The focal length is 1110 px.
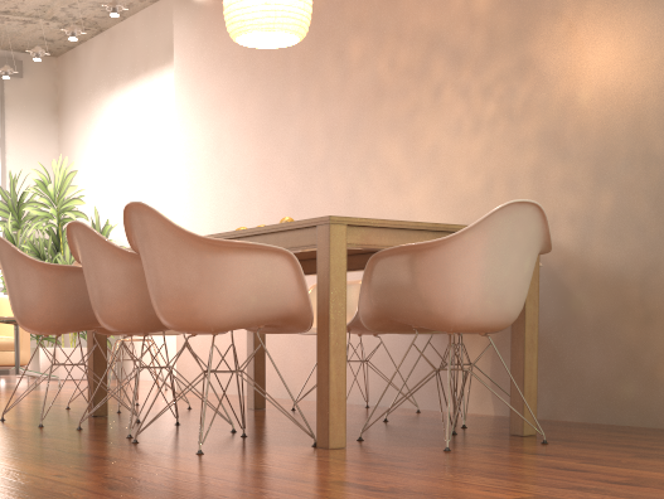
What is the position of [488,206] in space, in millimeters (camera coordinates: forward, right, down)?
(5764, 780, -207)

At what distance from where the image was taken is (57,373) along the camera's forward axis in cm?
1026

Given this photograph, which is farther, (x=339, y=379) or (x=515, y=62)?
(x=515, y=62)

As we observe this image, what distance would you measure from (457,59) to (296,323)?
246 centimetres

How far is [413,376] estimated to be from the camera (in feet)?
20.2

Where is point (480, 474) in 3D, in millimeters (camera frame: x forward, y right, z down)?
(3154, 426, 639)

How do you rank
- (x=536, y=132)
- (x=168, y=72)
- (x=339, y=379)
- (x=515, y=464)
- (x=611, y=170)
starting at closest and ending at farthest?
(x=515, y=464) < (x=339, y=379) < (x=611, y=170) < (x=536, y=132) < (x=168, y=72)

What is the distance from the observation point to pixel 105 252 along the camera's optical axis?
14.4ft

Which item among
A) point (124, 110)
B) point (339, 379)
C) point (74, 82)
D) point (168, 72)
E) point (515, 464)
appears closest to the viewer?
point (515, 464)

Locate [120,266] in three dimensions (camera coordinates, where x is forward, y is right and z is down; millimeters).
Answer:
(4386, -834, 65)

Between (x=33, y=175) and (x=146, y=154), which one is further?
(x=33, y=175)

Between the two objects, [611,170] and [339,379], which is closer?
[339,379]

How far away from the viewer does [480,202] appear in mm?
5807

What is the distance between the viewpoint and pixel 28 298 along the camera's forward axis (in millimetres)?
4933

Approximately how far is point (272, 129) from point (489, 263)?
368cm

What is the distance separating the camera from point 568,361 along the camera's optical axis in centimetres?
527

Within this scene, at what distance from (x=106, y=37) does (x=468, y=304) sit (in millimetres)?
8057

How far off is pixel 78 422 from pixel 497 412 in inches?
82.1

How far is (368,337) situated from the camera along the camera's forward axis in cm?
648

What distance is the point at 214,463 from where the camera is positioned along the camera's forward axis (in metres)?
3.40

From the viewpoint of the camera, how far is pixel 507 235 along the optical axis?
3950 mm

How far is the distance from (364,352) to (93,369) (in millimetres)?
1724

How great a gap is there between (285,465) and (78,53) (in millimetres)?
9147
